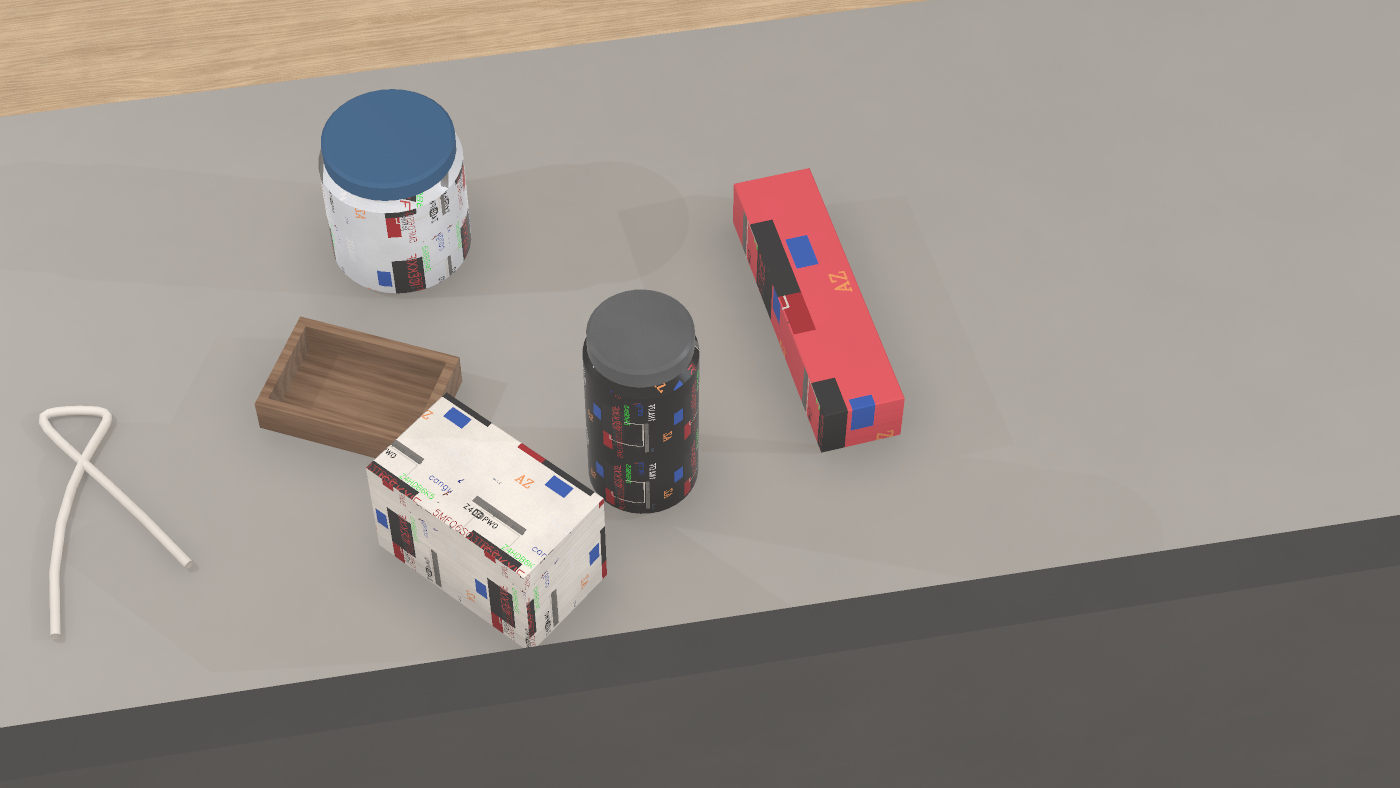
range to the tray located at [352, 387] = 1.50 m
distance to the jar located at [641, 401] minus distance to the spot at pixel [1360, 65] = -0.31 m
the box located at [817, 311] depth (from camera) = 1.50 m
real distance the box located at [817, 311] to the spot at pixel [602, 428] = 0.17 m
